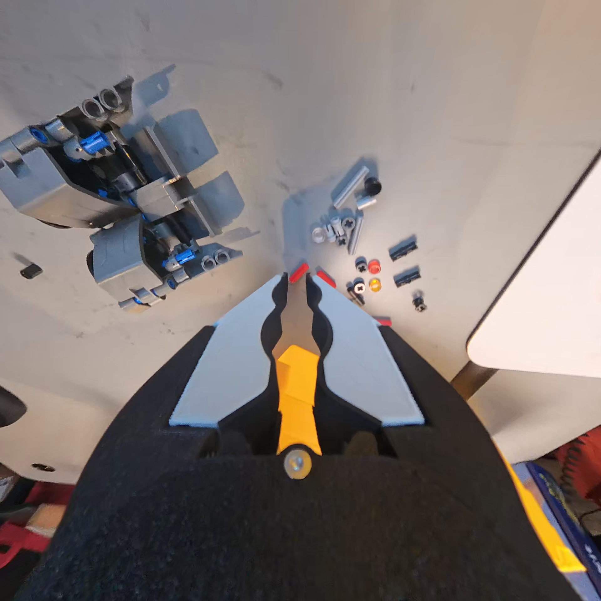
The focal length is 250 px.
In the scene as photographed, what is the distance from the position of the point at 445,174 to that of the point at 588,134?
0.194 ft

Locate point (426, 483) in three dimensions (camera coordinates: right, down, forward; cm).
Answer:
(2.4, 3.5, 4.9)

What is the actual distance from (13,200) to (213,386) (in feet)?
0.36

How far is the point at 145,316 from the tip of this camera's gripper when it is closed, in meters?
0.13

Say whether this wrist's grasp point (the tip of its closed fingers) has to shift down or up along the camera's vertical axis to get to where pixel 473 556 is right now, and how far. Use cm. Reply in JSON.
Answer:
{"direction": "down", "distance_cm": 5.5}

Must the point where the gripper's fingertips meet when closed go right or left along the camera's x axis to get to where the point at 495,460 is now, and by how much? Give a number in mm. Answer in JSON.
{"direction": "right", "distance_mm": 44}

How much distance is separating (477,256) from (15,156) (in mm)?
221

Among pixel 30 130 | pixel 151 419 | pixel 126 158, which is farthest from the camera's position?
pixel 126 158

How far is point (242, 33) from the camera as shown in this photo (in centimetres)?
10.0

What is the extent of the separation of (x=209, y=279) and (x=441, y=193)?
0.488 ft

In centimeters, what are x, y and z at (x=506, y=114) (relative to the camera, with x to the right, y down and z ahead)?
(9.0, -8.2, 11.1)

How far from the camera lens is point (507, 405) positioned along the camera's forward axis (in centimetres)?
24.6

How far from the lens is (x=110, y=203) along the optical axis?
114 millimetres

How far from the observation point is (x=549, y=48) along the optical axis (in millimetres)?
98

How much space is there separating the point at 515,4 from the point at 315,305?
0.444ft

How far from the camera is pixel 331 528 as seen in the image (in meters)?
0.04

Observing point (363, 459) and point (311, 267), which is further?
point (311, 267)

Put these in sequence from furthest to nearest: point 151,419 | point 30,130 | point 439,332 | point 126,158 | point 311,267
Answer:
point 439,332 → point 311,267 → point 126,158 → point 30,130 → point 151,419

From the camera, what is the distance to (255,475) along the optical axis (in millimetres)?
50

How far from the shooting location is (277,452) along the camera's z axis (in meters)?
0.10

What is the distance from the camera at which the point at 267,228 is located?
0.489 feet

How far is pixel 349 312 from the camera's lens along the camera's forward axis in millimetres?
102

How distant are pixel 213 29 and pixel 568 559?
0.41 meters

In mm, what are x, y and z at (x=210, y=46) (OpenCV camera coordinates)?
(-37, -104, 103)

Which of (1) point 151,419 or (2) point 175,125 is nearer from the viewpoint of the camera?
(1) point 151,419

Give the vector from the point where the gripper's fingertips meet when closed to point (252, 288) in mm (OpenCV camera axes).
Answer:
(-34, 6, 24)
